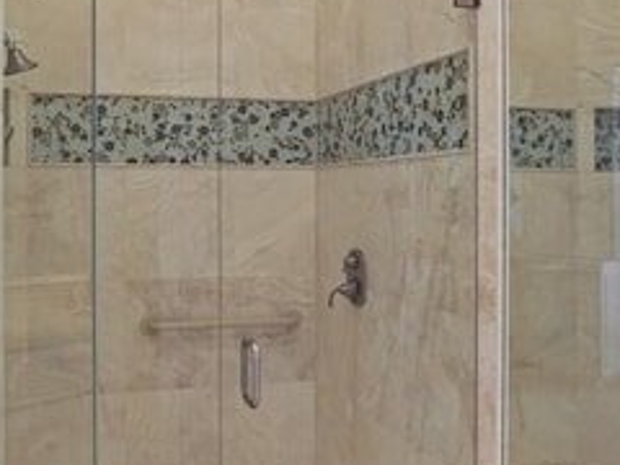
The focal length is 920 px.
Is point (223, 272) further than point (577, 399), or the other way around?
point (223, 272)

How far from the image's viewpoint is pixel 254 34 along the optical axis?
102 inches

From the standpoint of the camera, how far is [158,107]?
242 centimetres

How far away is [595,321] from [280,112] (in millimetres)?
1121

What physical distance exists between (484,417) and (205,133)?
1.05 m

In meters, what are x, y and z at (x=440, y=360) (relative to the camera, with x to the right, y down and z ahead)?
(0.33, 0.33, 2.43)

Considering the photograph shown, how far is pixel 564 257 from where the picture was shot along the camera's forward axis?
2.01m

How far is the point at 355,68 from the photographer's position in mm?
2666

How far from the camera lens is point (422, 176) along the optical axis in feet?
8.06

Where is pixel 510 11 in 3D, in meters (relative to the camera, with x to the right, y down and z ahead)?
(0.46, -0.51, 2.13)

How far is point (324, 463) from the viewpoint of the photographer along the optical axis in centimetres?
271

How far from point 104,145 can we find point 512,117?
3.23 feet

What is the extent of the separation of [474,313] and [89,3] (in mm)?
1213

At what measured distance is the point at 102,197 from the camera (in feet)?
7.39

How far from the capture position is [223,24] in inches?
99.9

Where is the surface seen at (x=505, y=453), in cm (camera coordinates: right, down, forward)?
(44, 50, 218)

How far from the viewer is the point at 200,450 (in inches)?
98.5

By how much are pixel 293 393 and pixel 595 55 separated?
51.8 inches

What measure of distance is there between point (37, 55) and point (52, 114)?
166 mm
